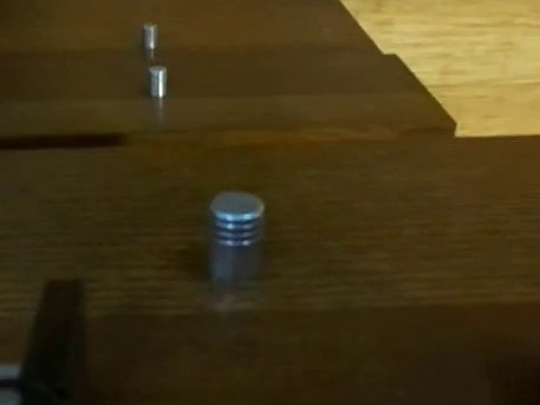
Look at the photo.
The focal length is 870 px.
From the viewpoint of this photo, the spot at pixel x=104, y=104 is 537 millimeters away.
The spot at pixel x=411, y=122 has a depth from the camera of 530 millimeters.
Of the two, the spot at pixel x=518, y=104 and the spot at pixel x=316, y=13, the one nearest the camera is the spot at pixel x=316, y=13.
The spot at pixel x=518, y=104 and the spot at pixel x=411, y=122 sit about 875 millimeters from each other.
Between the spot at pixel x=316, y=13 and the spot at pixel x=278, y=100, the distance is 204 millimeters.
